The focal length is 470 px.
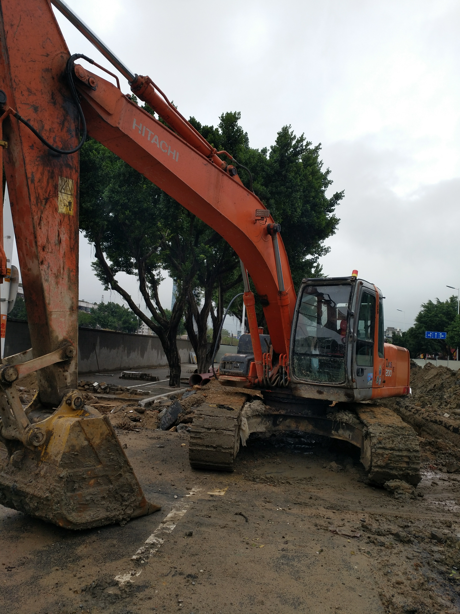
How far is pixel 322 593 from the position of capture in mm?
3180

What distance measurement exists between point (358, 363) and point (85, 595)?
15.0 feet

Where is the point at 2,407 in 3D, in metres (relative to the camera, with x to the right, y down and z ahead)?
(-1.71, 0.75, 3.55)

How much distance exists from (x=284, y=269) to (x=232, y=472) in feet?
9.83

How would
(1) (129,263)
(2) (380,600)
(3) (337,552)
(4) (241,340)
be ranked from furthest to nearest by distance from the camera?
(1) (129,263), (4) (241,340), (3) (337,552), (2) (380,600)

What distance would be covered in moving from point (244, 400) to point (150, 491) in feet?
7.23

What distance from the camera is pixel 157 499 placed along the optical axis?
4840 millimetres

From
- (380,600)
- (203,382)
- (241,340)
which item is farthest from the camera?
(203,382)

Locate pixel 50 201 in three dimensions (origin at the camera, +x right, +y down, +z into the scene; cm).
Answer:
(-144, -85, 380)

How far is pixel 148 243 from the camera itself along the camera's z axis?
17.1 meters

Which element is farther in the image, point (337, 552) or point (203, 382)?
point (203, 382)

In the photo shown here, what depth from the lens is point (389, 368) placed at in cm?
777

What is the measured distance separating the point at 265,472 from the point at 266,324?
2.16 meters

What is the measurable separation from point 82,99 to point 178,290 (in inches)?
580

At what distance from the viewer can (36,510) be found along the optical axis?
3471 mm

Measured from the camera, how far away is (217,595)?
10.00 ft

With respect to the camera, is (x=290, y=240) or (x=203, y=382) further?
(x=290, y=240)

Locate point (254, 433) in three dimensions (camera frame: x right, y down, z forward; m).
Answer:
(0.45, 2.26, 8.48)

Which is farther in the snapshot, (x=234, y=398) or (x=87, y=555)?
(x=234, y=398)

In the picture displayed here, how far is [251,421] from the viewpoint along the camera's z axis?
22.3 ft

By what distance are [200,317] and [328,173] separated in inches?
323

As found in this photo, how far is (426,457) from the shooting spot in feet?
26.5

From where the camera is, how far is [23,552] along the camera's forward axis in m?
3.46
